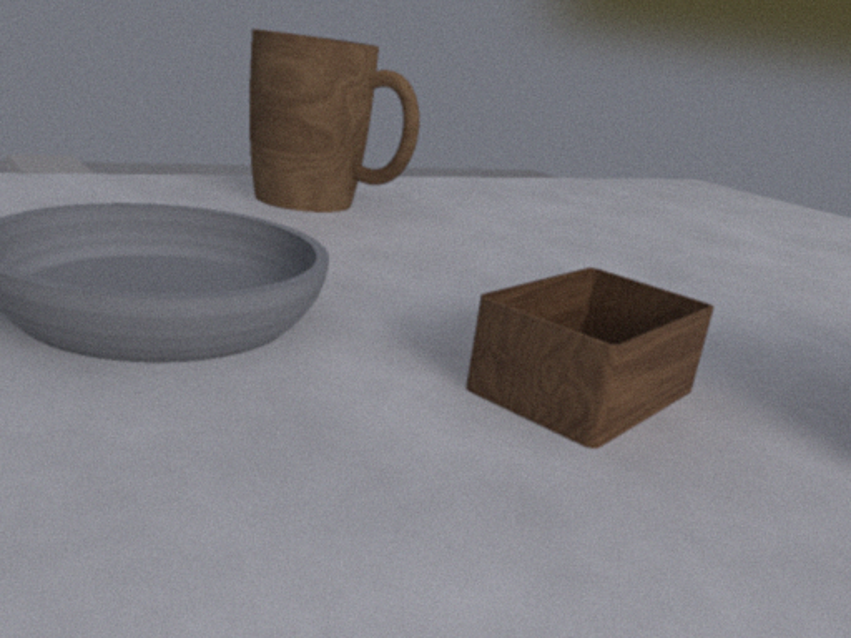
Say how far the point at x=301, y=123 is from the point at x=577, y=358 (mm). 277
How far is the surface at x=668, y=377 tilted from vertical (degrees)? 0
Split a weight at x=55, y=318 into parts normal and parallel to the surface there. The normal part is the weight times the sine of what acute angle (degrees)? 20
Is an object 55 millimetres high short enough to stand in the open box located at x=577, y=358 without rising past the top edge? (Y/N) N
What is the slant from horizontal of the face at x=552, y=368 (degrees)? 90
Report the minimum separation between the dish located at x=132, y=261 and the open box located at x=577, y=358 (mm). 58
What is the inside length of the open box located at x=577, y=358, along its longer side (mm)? 71
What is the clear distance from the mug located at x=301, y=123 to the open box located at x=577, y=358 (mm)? 196
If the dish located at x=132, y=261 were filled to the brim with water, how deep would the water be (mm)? 20
